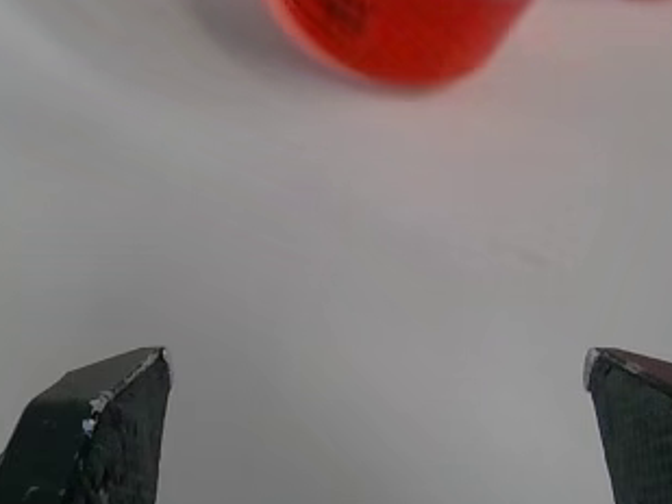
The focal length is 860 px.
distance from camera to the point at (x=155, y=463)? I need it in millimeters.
94 mm or so.

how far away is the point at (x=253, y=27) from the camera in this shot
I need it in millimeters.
The point at (x=253, y=27) sits about 211 mm away.

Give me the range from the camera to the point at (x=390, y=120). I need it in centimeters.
Looks like 21.1 cm.

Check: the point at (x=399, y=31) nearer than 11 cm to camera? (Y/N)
N

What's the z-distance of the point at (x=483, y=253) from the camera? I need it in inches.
Approximately 7.8 in.

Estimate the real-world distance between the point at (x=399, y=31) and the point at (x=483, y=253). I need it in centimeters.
That's roughly 5.5 cm.

